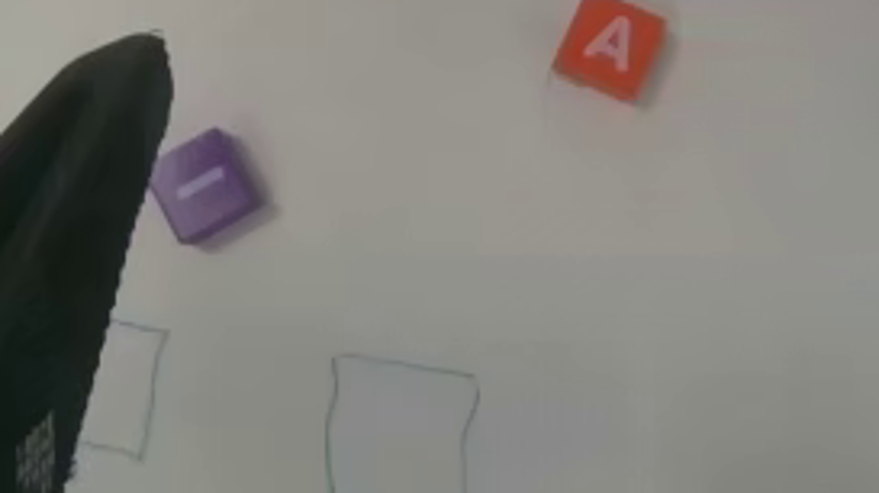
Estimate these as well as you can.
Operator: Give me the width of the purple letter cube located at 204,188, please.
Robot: Best guess: 1.2 inches.
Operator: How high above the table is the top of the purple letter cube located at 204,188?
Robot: Its top is 0.6 inches up.
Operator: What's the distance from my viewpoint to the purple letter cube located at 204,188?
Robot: 13.9 inches, roughly.
